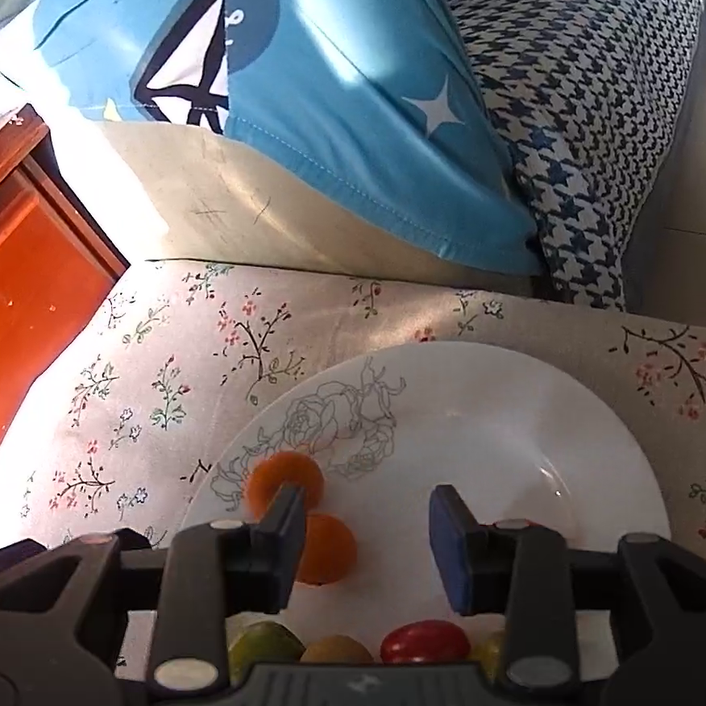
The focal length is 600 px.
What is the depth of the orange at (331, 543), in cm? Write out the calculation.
Actual size: about 2.7 cm
Edge pixels: (324, 585), (336, 517)
Apparent size = sqrt((336 - 324)^2 + (585 - 517)^2) = 69 px
Distance = focal length * actual size / apparent size = 600 * 2.7 / 69 = 23.5 cm
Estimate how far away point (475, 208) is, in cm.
26.5
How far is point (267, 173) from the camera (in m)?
0.29
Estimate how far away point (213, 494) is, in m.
0.27
